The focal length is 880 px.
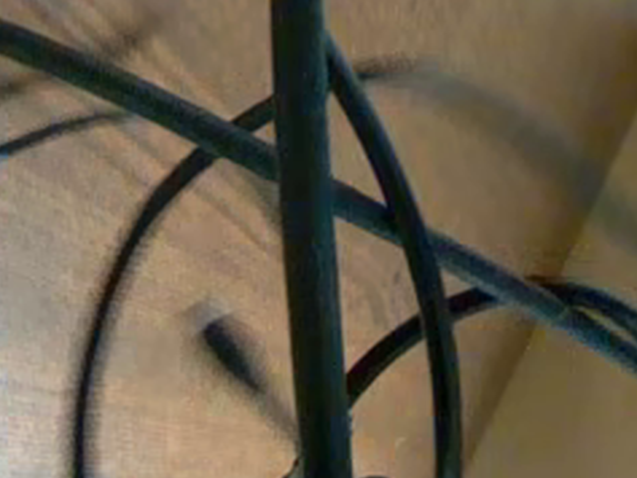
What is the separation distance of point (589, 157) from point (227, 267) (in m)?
0.522

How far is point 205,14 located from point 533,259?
52.4cm

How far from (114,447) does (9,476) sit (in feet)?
0.152

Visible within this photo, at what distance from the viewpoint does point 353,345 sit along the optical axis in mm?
455

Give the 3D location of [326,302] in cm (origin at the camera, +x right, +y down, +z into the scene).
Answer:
(0.1, 0.6, 8.0)

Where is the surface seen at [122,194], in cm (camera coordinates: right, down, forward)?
(-5.7, -1.3, 25.8)

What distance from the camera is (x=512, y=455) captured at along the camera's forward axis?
82.1cm

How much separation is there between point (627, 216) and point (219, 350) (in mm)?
612

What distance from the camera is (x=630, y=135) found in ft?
2.847

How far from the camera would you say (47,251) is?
0.242 metres

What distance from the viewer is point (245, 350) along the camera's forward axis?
36.1 cm

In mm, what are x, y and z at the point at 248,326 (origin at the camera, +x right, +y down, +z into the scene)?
(-28, 35, 355)

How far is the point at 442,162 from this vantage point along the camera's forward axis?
0.466 metres

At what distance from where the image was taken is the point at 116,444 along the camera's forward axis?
308mm

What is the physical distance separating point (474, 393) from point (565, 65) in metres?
0.293

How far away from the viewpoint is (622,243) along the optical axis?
2.752 ft

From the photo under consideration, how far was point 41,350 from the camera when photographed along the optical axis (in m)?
0.256
